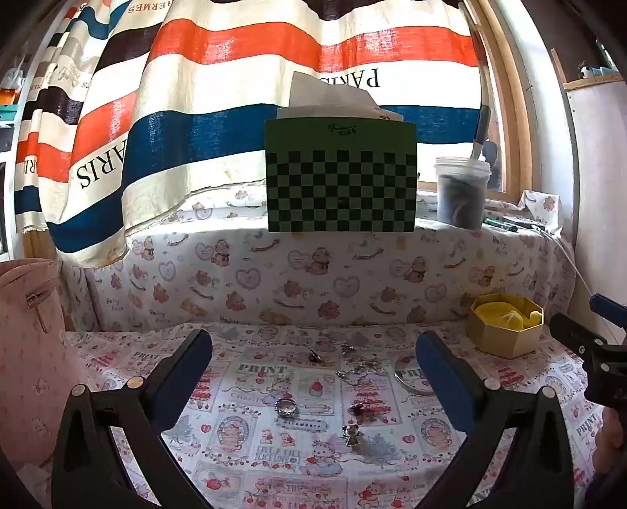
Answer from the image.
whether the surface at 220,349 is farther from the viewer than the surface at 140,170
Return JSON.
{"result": true}
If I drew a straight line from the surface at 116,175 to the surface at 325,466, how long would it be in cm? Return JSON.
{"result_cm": 42.4}
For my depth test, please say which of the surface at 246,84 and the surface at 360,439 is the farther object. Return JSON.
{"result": "surface at 246,84"}
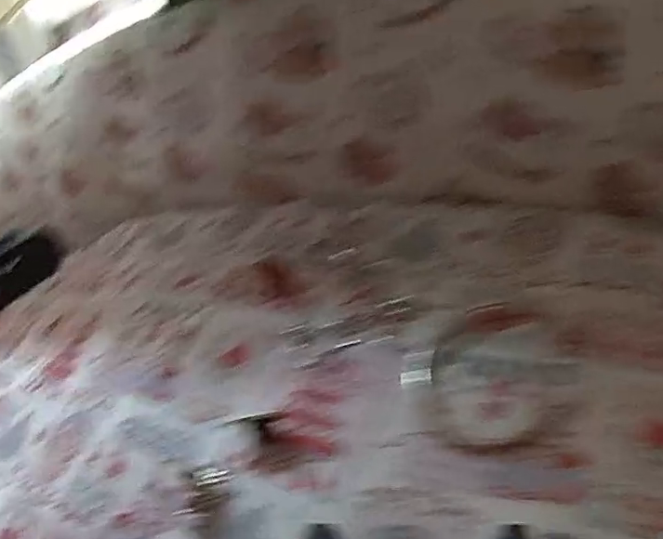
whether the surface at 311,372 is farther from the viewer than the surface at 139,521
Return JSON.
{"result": true}
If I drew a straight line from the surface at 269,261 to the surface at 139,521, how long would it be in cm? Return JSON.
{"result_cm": 14.7}
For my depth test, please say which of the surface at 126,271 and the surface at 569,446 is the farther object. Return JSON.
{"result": "surface at 126,271"}
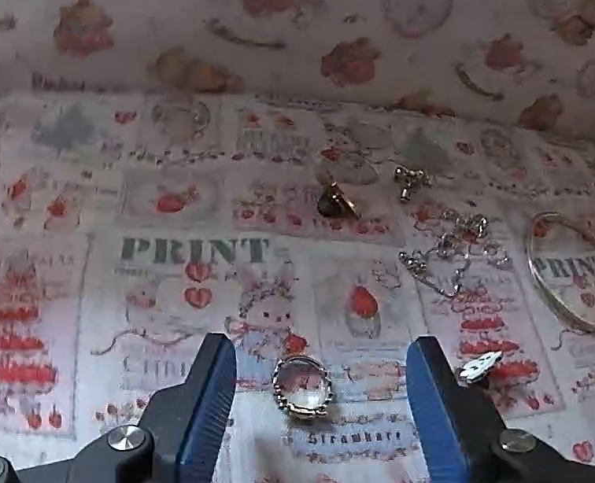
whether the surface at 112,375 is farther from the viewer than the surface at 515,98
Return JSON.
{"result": false}
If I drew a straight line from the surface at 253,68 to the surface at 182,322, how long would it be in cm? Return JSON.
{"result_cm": 13.1}
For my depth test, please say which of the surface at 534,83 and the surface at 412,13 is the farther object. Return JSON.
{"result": "surface at 534,83"}
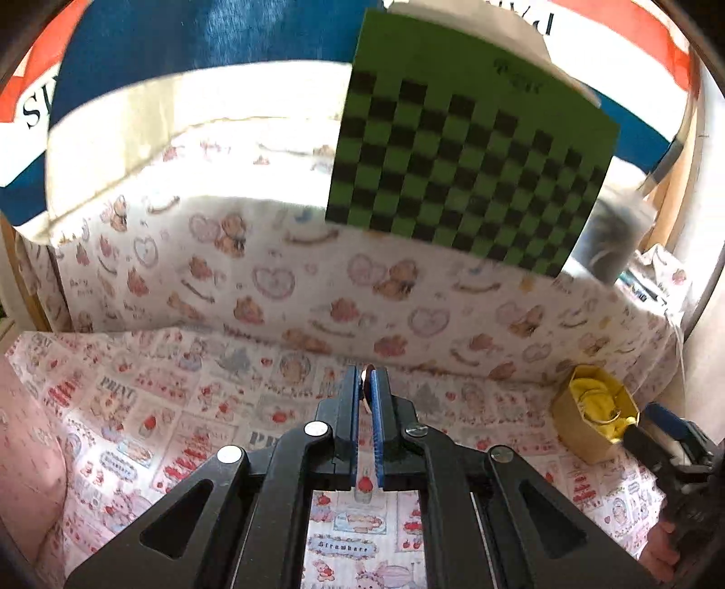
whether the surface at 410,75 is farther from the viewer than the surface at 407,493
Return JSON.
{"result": false}
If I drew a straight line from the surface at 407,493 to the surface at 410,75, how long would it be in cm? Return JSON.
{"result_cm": 25.7}
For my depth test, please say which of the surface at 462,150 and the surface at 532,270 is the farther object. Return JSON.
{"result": "surface at 532,270"}
